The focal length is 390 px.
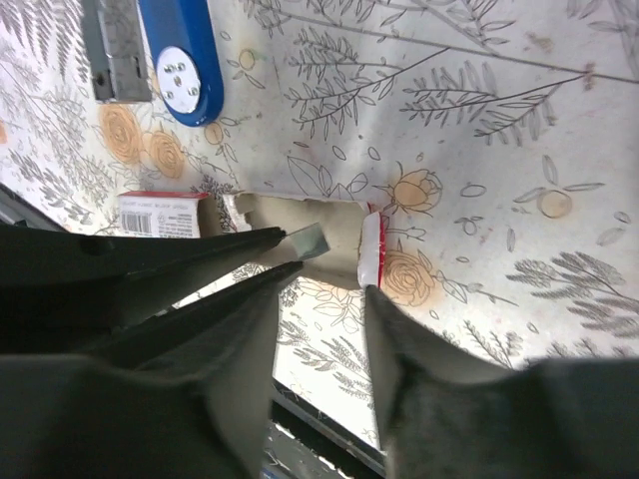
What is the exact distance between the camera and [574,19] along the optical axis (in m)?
0.10

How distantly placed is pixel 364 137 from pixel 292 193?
0.05 m

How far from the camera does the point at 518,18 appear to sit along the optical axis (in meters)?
0.11

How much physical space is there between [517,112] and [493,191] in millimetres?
26

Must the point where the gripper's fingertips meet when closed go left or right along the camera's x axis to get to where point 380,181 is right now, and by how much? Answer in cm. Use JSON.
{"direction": "right", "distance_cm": 2.4}

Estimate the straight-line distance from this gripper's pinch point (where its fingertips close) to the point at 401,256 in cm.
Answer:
3.9

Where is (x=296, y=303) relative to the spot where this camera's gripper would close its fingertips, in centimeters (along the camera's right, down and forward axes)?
(-1.4, 1.3, 6.0)

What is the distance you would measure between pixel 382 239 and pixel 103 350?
10.7cm

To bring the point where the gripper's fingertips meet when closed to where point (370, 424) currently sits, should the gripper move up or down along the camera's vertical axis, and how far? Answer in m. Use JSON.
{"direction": "down", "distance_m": 0.081}

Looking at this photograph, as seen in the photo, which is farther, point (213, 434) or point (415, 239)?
point (415, 239)

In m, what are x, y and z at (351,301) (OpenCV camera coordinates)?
(0.014, 0.028, 0.188)

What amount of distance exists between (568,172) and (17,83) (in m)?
0.34

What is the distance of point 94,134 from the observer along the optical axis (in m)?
0.25

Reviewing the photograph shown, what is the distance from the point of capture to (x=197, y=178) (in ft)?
0.70

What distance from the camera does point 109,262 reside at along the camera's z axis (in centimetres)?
11.8

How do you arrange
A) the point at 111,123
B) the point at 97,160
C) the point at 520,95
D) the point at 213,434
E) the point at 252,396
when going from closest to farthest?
the point at 213,434 < the point at 252,396 < the point at 520,95 < the point at 111,123 < the point at 97,160

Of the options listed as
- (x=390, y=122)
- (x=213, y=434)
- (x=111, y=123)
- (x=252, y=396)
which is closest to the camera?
(x=213, y=434)

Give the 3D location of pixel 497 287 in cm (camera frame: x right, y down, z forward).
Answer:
(6.6, 1.6, 14.6)

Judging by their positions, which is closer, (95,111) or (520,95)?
(520,95)

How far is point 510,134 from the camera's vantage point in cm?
12.4

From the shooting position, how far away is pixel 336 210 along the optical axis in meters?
0.17

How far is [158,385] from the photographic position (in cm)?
4.2

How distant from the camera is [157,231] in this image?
0.718 feet

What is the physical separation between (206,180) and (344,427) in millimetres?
164

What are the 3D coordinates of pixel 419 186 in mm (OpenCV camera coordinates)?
(36, -22, 147)

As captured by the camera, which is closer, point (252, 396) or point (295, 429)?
point (252, 396)
